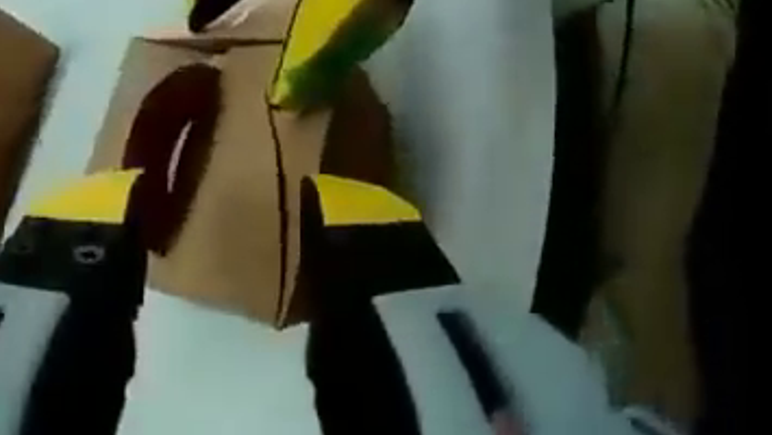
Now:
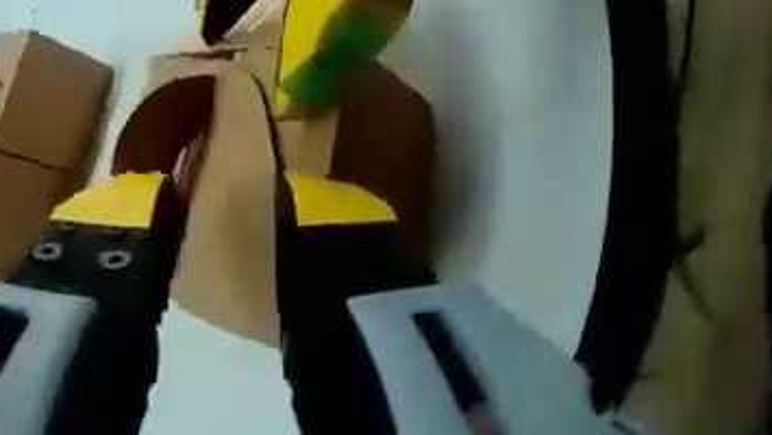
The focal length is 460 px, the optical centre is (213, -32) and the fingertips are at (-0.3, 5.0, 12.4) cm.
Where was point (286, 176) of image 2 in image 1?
[305, 175]
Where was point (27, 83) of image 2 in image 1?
out of view
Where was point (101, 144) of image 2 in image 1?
[41, 124]
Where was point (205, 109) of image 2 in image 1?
[212, 95]
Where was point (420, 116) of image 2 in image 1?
[382, 121]
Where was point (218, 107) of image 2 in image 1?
[218, 98]
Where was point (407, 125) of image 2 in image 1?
[374, 128]
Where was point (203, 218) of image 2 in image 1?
[185, 203]
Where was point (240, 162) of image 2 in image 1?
[228, 152]
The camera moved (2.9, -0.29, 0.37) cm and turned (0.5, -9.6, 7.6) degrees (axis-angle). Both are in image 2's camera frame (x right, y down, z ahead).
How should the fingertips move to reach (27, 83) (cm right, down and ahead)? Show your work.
Match in image 1: out of view, so can't triangulate
Depth by eye ~ 32.4 cm
Right of the camera ~ -14.3 cm
Down from the camera ~ 8.8 cm
Offset = (right, down, depth) - fingertips = (-14.3, 8.8, 32.4) - (-0.3, 5.0, 12.4) = (-14.0, 3.8, 20.0) cm
Between the fingers? no
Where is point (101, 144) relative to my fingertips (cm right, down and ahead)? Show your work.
Match in image 1: (41, 124)
Lens distortion: too large to triangulate
Depth by eye ~ 34.0 cm
Right of the camera ~ -9.0 cm
Down from the camera ~ 14.0 cm
Offset = (right, down, depth) - fingertips = (-9.0, 14.0, 34.0) - (-0.3, 5.0, 12.4) = (-8.7, 9.0, 21.6) cm
Between the fingers? no
